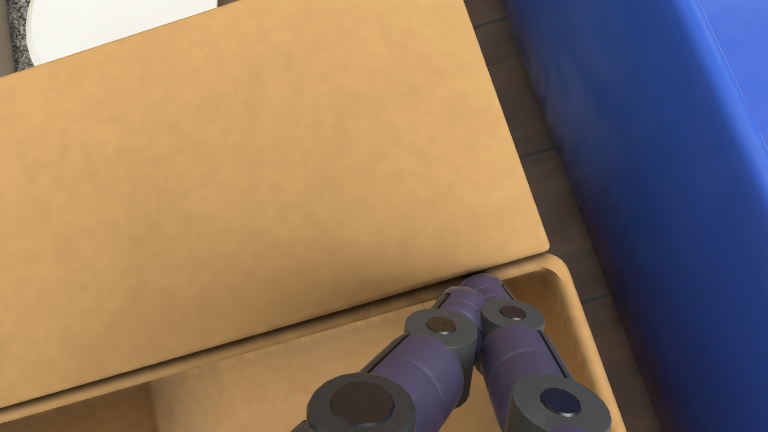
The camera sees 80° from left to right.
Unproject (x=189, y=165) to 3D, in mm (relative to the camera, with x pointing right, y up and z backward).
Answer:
(-68, 18, -161)

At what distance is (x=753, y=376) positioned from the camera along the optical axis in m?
0.15

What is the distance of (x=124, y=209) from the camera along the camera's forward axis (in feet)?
0.53

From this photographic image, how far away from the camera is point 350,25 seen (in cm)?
16.4

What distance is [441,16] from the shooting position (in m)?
0.16

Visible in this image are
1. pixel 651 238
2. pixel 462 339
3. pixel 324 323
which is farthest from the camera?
pixel 651 238

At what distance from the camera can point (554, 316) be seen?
0.532 feet

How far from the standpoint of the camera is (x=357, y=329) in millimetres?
262

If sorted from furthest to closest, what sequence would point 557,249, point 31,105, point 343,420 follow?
point 557,249 → point 31,105 → point 343,420

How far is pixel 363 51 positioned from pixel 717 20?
23.5 centimetres

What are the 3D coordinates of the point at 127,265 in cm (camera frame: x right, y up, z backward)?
(-8.8, -1.7, -15.7)

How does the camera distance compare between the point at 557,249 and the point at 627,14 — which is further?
the point at 557,249

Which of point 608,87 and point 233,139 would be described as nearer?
point 233,139

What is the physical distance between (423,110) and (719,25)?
226 mm

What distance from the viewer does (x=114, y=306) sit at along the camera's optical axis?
0.507ft

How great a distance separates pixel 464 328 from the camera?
108 millimetres

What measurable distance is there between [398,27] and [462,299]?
98 millimetres

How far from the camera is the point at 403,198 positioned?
15.1 centimetres

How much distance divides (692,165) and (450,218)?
8.2 cm

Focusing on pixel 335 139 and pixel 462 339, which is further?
pixel 335 139

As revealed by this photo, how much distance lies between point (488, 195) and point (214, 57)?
11.0 centimetres

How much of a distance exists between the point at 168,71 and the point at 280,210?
0.07 metres

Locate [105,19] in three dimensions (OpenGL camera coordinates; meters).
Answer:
(-0.188, 0.133, -0.310)
